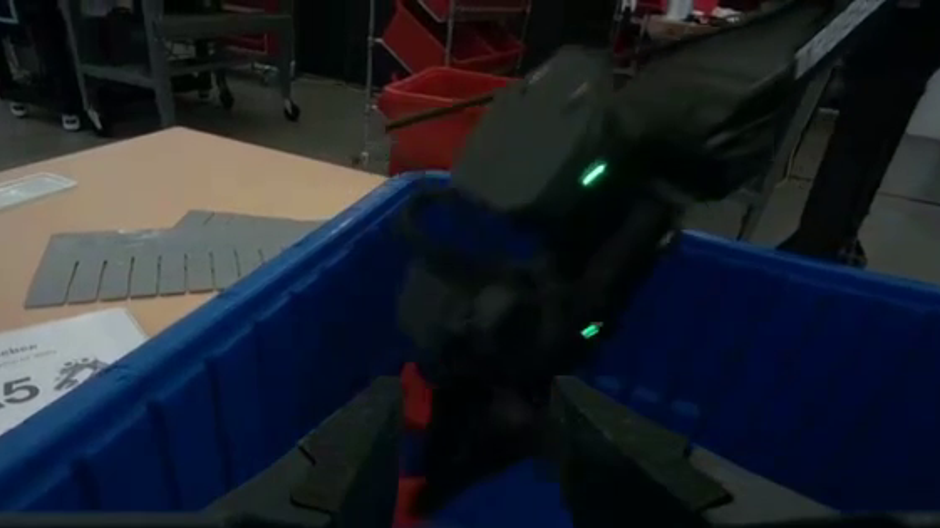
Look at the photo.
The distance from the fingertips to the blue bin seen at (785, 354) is 33.9 cm.
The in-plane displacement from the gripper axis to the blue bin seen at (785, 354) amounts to 22.7 cm to the right and 9.8 cm down.
